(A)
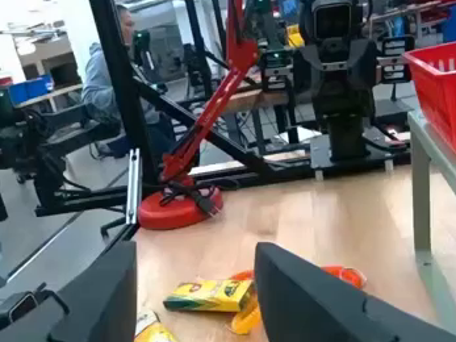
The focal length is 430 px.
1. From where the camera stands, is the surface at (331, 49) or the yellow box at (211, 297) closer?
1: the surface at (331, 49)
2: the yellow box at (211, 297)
2: the yellow box at (211, 297)
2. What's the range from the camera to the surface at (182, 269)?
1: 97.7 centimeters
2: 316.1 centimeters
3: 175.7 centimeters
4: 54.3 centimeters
4: 54.3 centimeters
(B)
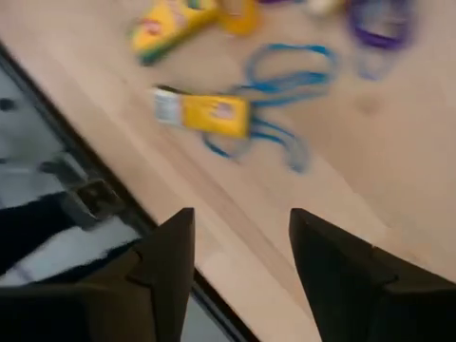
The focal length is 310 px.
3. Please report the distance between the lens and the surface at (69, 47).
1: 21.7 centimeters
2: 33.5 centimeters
2: 33.5 centimeters
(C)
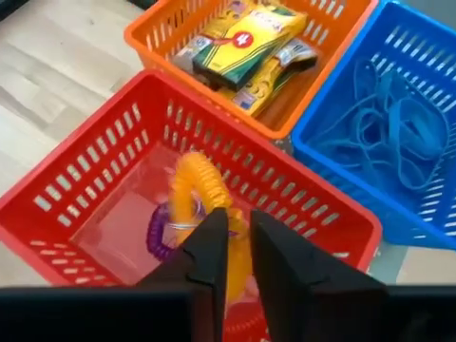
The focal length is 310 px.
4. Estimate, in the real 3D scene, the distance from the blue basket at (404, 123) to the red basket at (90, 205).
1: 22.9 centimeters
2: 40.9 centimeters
1: 22.9 centimeters
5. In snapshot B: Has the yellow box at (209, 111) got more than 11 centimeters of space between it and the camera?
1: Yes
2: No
1: Yes
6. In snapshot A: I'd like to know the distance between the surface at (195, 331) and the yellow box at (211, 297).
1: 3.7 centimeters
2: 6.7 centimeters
1: 3.7 centimeters
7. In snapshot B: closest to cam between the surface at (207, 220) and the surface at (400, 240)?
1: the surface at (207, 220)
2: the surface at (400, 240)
2: the surface at (400, 240)
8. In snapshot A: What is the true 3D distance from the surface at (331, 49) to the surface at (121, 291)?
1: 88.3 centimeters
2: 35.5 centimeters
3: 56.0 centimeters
3: 56.0 centimeters
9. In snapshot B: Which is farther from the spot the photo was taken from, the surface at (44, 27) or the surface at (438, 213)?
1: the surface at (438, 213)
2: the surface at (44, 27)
2: the surface at (44, 27)
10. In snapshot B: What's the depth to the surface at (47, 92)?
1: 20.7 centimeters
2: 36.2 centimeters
2: 36.2 centimeters
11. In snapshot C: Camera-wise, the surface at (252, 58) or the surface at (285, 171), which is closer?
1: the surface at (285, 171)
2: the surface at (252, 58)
1: the surface at (285, 171)
